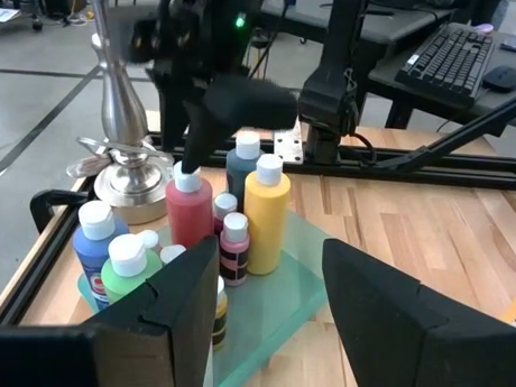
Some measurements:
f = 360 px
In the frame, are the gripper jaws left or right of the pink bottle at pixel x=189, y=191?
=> Right
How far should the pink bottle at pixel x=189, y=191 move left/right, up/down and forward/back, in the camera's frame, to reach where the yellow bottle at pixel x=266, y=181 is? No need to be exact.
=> 0.08 meters to the right, 0.01 meters up and 0.01 meters forward
